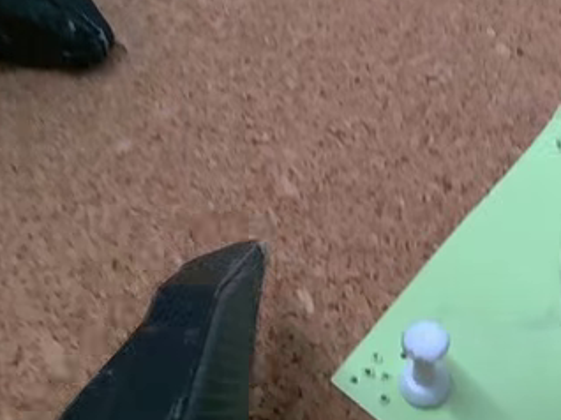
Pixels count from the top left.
Input: Is the camera closer to the green note at pixel (542, 274) than to the small white pushpin at pixel (422, 360)?
Output: No
Input: Estimate how far from the lens the surface at (265, 136) is. Report lengths in mm.
Output: 143
Input: What's the camera depth reading for the surface at (62, 60), in mm?
Output: 160
